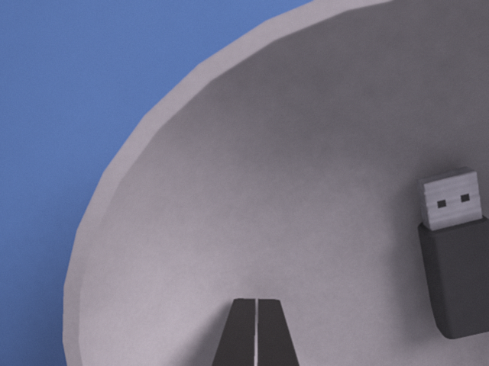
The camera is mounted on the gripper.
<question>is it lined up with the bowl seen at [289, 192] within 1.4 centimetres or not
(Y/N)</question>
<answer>N</answer>
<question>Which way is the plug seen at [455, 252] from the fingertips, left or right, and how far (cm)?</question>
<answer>4.6 centimetres right</answer>
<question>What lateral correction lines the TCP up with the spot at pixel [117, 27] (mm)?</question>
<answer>32 millimetres left</answer>
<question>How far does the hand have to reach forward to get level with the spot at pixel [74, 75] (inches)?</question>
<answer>approx. 0.2 inches</answer>
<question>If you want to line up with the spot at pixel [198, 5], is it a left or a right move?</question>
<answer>left</answer>
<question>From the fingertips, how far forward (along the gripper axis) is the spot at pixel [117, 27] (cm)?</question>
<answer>approx. 0.5 centimetres</answer>
